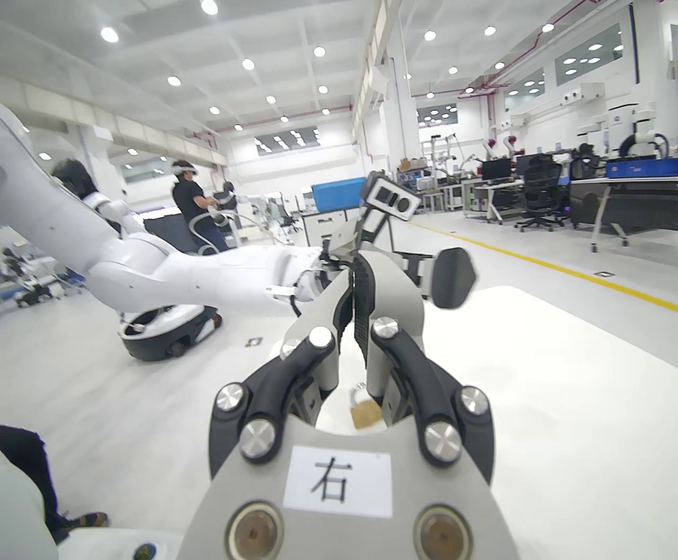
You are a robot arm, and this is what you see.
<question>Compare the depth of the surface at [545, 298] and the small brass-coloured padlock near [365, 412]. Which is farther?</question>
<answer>the surface at [545, 298]</answer>
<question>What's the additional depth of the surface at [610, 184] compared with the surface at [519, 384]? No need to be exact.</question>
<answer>199 cm</answer>
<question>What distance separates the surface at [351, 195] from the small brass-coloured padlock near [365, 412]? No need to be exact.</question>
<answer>177 cm</answer>
